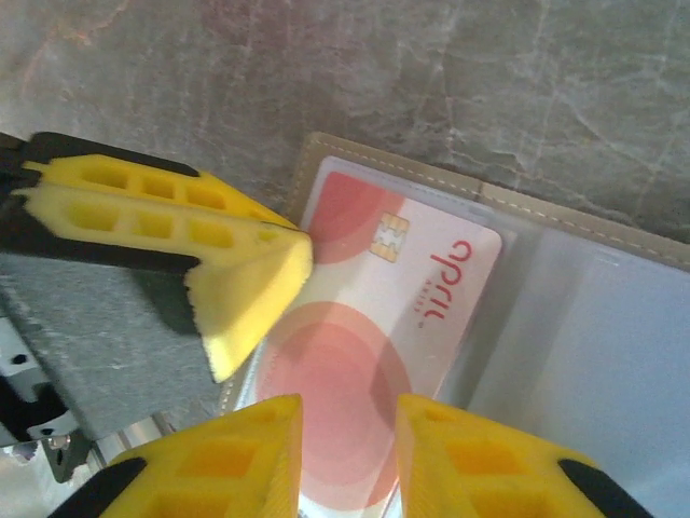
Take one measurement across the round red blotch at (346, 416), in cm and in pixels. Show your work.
True size ~ 5.6 cm
Endpoints: (296, 309), (384, 495)
Size in pixels = sqrt((384 - 296)**2 + (495 - 309)**2) = 206 px
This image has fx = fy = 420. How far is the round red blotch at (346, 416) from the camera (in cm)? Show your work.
Distance = focal length * true size / size in pixels = 420 * 5.6 / 206 = 11.4 cm
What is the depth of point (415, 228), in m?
0.106
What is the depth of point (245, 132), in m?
0.151
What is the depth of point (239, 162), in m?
0.153
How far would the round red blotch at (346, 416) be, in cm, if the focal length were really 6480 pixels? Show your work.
Distance = focal length * true size / size in pixels = 6480 * 5.6 / 206 = 176.2 cm
